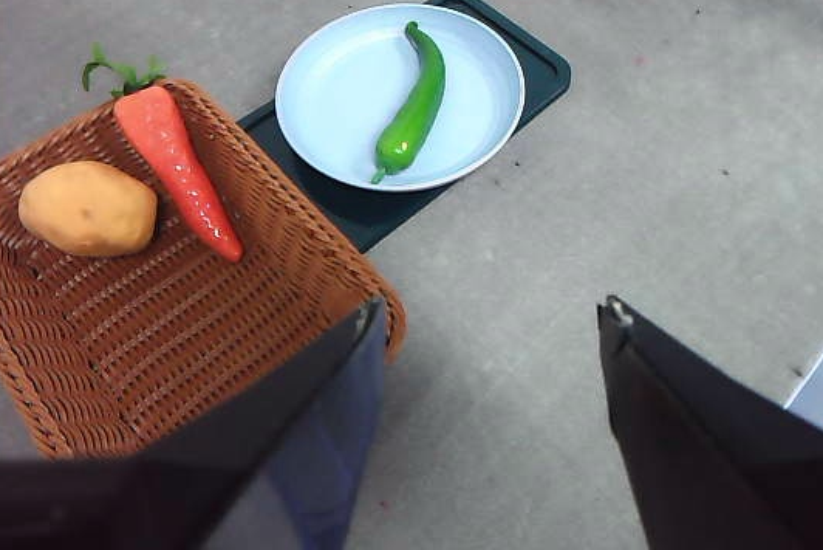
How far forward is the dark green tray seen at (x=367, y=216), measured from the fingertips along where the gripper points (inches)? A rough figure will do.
Still 15 inches.
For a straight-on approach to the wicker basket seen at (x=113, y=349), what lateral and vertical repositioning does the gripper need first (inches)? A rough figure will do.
Move 10 inches left and 8 inches down to align with the wicker basket.
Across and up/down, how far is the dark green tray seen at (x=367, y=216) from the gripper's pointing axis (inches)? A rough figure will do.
To line the gripper up with the dark green tray seen at (x=367, y=216) in its own frame, it should move 4 inches left and 6 inches down.
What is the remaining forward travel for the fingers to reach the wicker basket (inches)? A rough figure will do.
Estimated 11 inches.
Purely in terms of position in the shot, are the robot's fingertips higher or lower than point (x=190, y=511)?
In the shot, the robot's fingertips appear higher than point (x=190, y=511).
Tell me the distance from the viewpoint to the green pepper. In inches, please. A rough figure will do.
21 inches or so.
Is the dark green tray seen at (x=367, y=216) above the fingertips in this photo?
Yes.
